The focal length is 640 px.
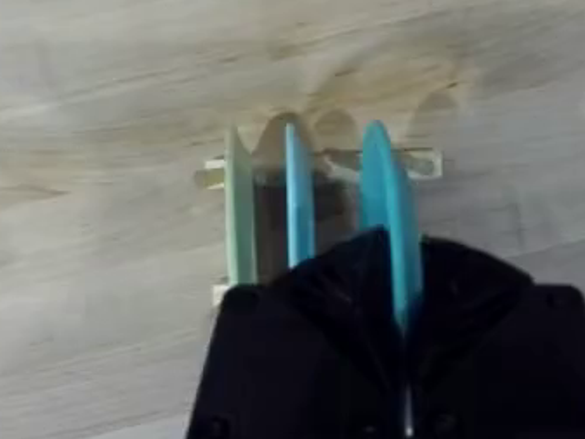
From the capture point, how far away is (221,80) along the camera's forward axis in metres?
0.36

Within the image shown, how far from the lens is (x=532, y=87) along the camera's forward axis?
339mm

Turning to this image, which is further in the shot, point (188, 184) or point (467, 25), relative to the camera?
point (188, 184)

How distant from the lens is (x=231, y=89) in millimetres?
359

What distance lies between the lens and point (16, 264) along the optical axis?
38.4cm

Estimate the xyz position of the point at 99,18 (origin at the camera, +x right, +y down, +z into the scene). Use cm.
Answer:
(-10.3, -11.0, 36.4)

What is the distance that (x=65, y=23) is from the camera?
14.41 inches

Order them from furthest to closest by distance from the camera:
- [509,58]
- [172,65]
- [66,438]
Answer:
[66,438]
[172,65]
[509,58]

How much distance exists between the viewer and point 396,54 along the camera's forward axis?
34.6 centimetres

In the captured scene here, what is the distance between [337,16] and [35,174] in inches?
7.39

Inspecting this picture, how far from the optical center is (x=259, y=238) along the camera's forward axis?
362 mm

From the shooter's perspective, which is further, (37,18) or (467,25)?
(37,18)

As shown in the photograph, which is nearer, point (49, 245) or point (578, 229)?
point (578, 229)

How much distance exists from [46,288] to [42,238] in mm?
28

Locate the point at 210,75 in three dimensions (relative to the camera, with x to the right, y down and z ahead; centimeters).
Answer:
(-4.4, -8.0, 36.0)

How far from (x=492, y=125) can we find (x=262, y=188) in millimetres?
133

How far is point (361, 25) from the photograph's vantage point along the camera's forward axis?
0.35 metres

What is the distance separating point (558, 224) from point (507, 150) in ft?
0.17

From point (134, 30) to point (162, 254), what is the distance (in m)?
0.12

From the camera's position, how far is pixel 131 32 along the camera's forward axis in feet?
1.19

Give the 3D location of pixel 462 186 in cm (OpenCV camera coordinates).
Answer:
(9.6, -1.9, 34.9)

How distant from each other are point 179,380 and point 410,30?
0.24 meters

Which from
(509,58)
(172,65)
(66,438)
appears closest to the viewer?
(509,58)
